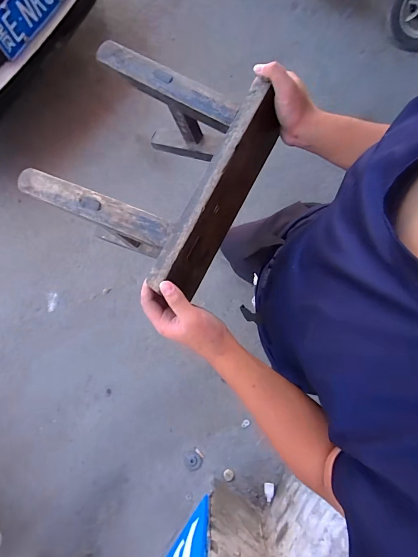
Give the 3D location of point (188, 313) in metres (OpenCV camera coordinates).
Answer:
(-0.026, 0.044, 0.400)

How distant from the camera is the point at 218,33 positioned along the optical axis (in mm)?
1941

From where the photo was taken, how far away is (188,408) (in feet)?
4.77

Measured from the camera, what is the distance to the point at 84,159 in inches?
66.06

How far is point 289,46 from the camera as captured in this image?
1851 millimetres

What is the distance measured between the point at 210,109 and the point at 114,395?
4.468 feet

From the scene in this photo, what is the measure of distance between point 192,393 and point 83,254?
0.89m

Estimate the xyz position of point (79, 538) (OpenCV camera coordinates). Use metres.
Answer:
(-0.566, 1.139, 1.386)

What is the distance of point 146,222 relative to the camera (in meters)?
0.43

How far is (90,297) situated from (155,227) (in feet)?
4.15

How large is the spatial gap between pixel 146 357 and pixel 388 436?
1.39 metres

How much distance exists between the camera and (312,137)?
1.565ft

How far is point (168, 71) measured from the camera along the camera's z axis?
475mm

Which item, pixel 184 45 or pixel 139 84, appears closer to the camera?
pixel 139 84

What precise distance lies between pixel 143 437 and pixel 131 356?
36.3 cm

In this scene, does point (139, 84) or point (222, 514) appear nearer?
point (139, 84)

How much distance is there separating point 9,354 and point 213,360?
1508 mm

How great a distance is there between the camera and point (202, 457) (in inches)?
55.93

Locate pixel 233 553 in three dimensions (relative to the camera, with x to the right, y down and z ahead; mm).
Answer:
(79, 874, 1004)

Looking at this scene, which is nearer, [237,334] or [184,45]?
[237,334]

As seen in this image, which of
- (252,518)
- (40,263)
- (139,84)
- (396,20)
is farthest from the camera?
(396,20)

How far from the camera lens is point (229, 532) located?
1.09 metres

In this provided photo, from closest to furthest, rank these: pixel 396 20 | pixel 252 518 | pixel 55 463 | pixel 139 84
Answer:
pixel 139 84 < pixel 252 518 < pixel 55 463 < pixel 396 20
